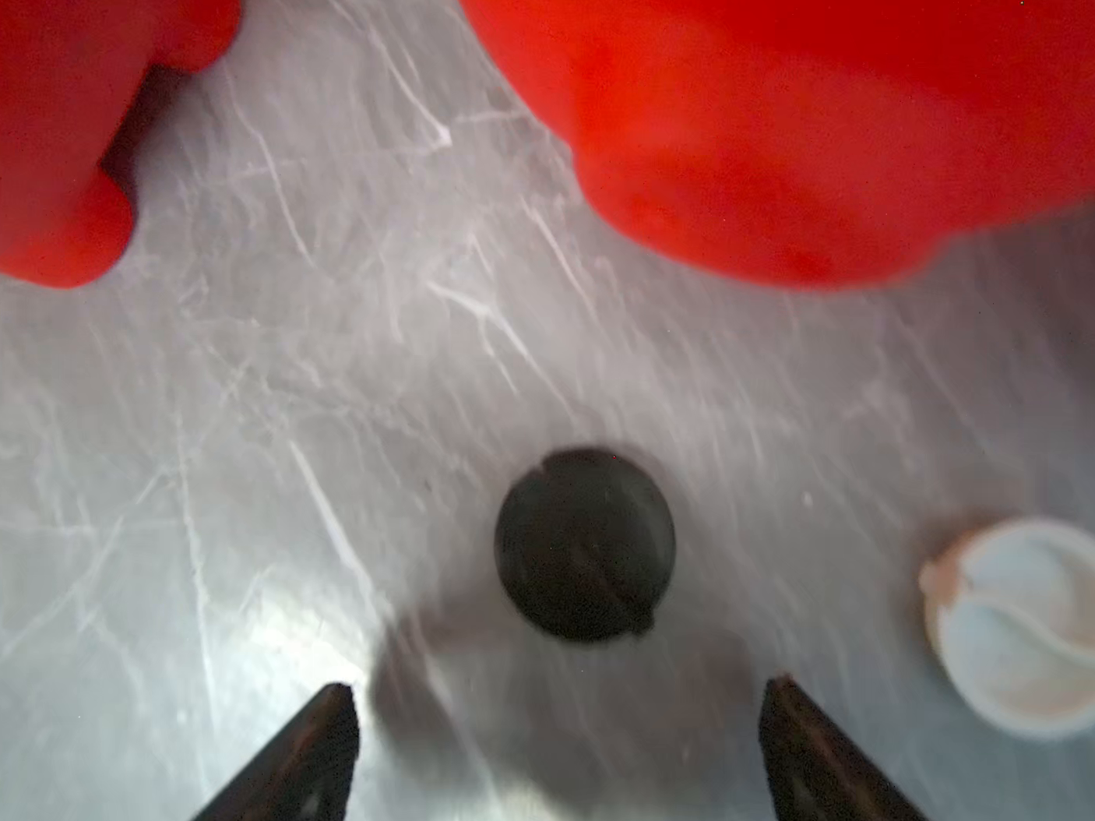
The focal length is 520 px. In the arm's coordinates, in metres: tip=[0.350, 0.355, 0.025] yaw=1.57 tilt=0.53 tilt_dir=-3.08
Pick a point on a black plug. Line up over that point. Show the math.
Black plug: pixel (583, 544)
Where the gripper would land: (564, 689)
Gap right in the image ≈ 0.004 m
Gap up in the image ≈ 0.028 m
Image right, in the arm's axes = (cos(yaw), sin(yaw)) = (cos(1.57), sin(1.57)) = (0.001, 1.000)
Image up, in the arm's axes = (-sin(yaw), cos(yaw)) = (-1.000, 0.001)
Move = gap right · image right + gap up · image up = 0.004 · (0.001, 1.000) + 0.028 · (-1.000, 0.001) = (-0.028, 0.004) m
Goal = tip + move = (0.350, 0.355) + (-0.028, 0.004) = (0.322, 0.359) m
Distance to move = √((-0.028)² + 0.004²) = 0.028 m
Lined up before the move (within 0.02 m)? 0.028 ≥ 0.02, so no
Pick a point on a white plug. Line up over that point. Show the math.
White plug: pixel (1033, 628)
Where the gripper would land: (564, 689)
Gap right in the image ≈ 0.085 m
Gap up in the image ≈ 0.015 m
Image right, in the arm's axes = (cos(yaw), sin(yaw)) = (cos(1.57), sin(1.57)) = (0.001, 1.000)
Image up, in the arm's axes = (-sin(yaw), cos(yaw)) = (-1.000, 0.001)
Move = gap right · image right + gap up · image up = 0.085 · (0.001, 1.000) + 0.015 · (-1.000, 0.001) = (-0.015, 0.085) m
Goal = tip + move = (0.350, 0.355) + (-0.015, 0.085) = (0.335, 0.440) m
Distance to move = √((-0.015)² + 0.085²) = 0.086 m
Lined up before the move (within 0.02 m)? 0.086 ≥ 0.02, so no
